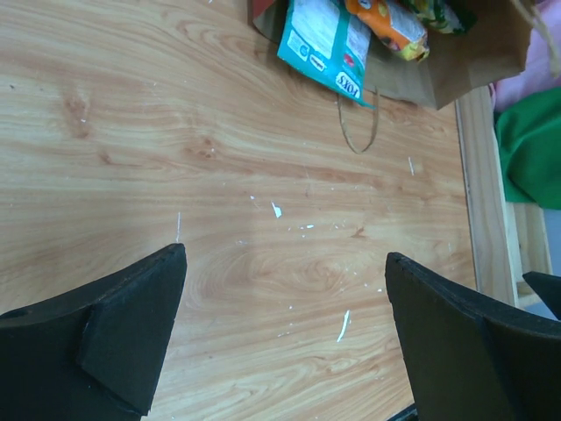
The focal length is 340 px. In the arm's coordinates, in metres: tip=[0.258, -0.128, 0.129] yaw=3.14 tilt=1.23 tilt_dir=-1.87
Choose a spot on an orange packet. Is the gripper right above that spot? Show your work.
Orange packet: at (396, 25)
Where the gripper would land: (175, 270)
Error right in the image ≈ 0.192 m
Error up in the image ≈ 0.276 m
Image right, in the arm's axes = (cos(yaw), sin(yaw)) = (cos(3.14), sin(3.14)) = (-1.000, 0.002)
Image up, in the arm's axes = (-sin(yaw), cos(yaw)) = (-0.002, -1.000)
Move = error right · image right + error up · image up = 0.192 · (-1.000, 0.002) + 0.276 · (-0.002, -1.000) = (-0.193, -0.276) m
Target = tip + move = (0.258, -0.128) + (-0.193, -0.276) = (0.065, -0.404) m
Length of the move = √((-0.193)² + (-0.276)²) = 0.337 m
Lined up (within 0.02 m)? 0.337 ≥ 0.02, so no
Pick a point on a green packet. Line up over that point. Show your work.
Green packet: at (326, 41)
Where the gripper would land: (175, 270)
Error right in the image ≈ 0.116 m
Error up in the image ≈ 0.233 m
Image right, in the arm's axes = (cos(yaw), sin(yaw)) = (cos(3.14), sin(3.14)) = (-1.000, 0.002)
Image up, in the arm's axes = (-sin(yaw), cos(yaw)) = (-0.002, -1.000)
Move = error right · image right + error up · image up = 0.116 · (-1.000, 0.002) + 0.233 · (-0.002, -1.000) = (-0.116, -0.233) m
Target = tip + move = (0.258, -0.128) + (-0.116, -0.233) = (0.142, -0.361) m
Length of the move = √((-0.116)² + (-0.233)²) = 0.260 m
Already lined up (within 0.02 m)? 0.260 ≥ 0.02, so no
